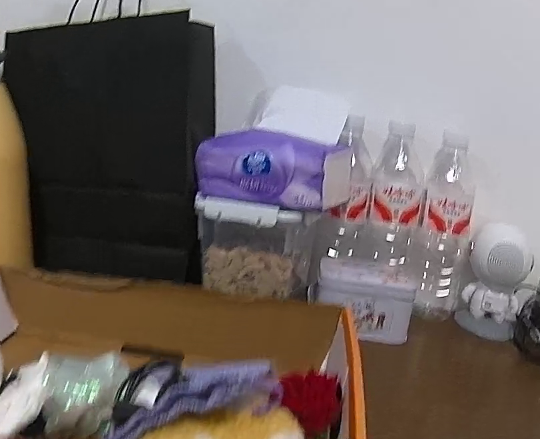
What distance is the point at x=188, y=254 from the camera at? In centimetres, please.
54.2

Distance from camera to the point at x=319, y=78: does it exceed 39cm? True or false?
true

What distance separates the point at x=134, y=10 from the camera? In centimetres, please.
61.1

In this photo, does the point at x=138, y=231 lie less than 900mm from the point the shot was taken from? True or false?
true

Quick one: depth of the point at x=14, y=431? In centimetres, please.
24.4

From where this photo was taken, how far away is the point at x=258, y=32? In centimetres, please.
59.8

